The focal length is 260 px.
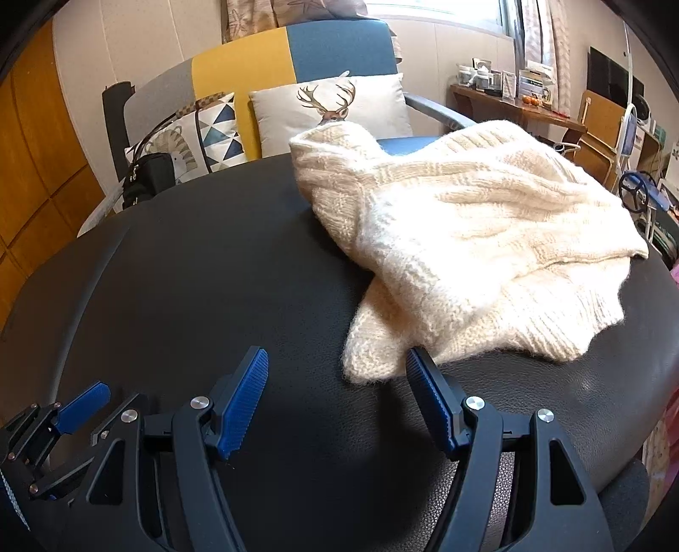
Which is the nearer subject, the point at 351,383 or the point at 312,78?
the point at 351,383

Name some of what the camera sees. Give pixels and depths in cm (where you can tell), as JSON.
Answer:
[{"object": "cream cable-knit sweater", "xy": [467, 255]}, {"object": "triangle-patterned cushion", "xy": [212, 132], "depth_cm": 66.0}, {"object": "deer-print cushion", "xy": [331, 111], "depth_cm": 65.9}, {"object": "black bag", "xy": [149, 174], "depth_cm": 60.4}]

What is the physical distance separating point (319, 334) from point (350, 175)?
0.401 feet

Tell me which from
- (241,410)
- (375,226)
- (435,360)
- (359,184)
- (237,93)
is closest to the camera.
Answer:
(241,410)

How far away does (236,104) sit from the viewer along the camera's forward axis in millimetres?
697

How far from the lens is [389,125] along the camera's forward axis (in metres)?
0.700

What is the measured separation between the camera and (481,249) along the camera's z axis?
16.6 centimetres

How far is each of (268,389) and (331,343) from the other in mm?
52

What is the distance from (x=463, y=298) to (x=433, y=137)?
0.415 m

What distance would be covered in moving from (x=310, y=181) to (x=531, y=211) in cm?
20.8

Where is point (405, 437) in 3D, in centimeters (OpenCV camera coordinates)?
(4.0, 8.5, 12.3)

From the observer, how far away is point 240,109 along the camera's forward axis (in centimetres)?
70.9

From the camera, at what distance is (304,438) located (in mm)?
132

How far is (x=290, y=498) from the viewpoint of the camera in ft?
0.351

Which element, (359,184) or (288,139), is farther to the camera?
(288,139)

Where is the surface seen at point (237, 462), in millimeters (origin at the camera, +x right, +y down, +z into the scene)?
(-59, 108, 124)

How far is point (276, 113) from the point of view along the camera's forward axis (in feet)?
2.182

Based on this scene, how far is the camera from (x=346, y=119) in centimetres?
67.4
